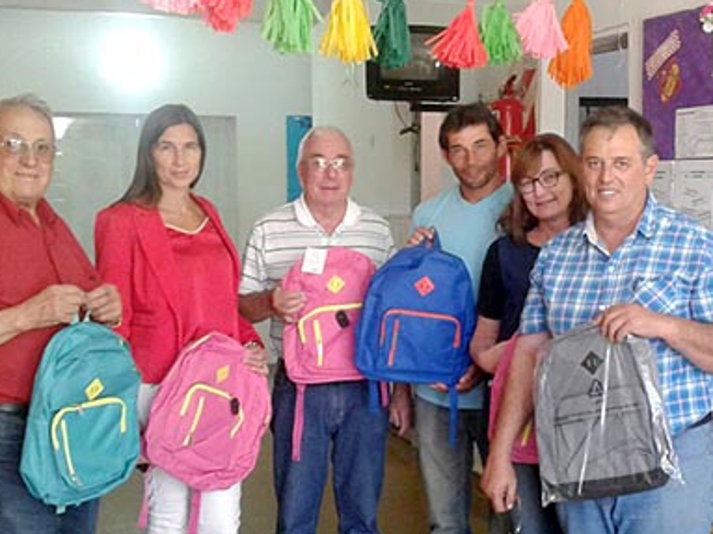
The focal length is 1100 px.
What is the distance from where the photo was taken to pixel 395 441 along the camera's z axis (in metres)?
6.14

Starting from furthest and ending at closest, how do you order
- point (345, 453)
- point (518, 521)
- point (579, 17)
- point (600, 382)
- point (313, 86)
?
point (313, 86)
point (579, 17)
point (345, 453)
point (518, 521)
point (600, 382)

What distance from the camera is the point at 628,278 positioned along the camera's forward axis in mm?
2206

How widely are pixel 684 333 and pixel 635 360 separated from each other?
0.11 m

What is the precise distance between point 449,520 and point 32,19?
6.46 m

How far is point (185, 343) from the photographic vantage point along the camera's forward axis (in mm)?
2685

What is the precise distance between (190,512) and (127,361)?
1.86 ft

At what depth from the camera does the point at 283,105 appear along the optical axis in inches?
352

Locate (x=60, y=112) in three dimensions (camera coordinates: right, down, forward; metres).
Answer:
(-2.18, -1.14, 8.48)

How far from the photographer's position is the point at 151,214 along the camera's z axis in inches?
105

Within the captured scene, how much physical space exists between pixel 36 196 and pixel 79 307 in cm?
24

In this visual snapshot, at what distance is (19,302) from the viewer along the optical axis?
2201 millimetres

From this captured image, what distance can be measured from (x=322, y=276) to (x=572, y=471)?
1044 millimetres

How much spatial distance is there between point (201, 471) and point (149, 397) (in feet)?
0.70

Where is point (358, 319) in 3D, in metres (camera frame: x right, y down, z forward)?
(0.01, 0.14, 2.97)

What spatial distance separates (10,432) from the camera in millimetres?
2203

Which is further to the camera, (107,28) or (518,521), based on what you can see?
(107,28)

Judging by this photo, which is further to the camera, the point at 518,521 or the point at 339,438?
the point at 339,438

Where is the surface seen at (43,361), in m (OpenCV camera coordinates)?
(-0.59, 0.18, 2.17)

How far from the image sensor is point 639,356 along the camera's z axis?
82.8 inches

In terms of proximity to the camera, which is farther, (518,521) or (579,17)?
(579,17)

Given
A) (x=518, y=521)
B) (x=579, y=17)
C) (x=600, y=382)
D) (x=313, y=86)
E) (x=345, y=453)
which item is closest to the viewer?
(x=600, y=382)

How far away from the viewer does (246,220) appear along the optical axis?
893 cm
